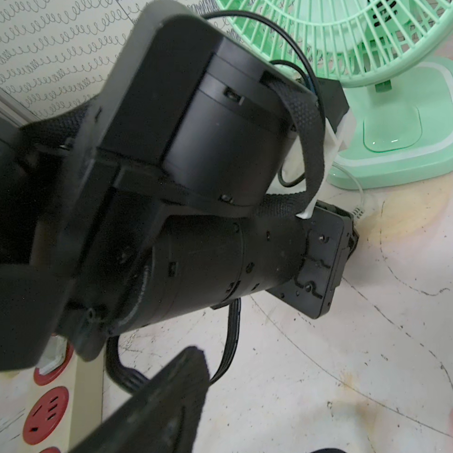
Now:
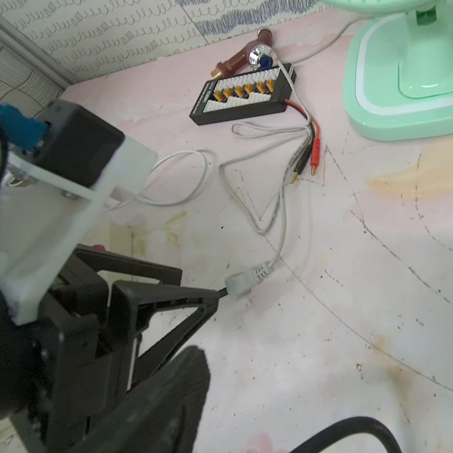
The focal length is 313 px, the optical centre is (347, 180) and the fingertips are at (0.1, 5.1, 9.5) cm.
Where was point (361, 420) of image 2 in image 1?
[329, 451]
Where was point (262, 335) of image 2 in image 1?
[237, 381]
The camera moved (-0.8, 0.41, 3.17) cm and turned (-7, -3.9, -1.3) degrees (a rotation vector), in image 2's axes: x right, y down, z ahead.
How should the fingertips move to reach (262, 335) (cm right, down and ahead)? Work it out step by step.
Match in image 1: (237, 381)
Lens distortion: small, but non-square pixels can throw off triangulation
Depth by eye ≈ 25.2 cm
Right of the camera ≈ -6.8 cm
Down from the camera ≈ 11.6 cm
Offset = (right, down, depth) - fingertips = (-6.8, 11.6, 25.2) - (0.1, 5.1, 9.5) = (-6.9, 6.5, 15.7) cm
Between the fingers? no
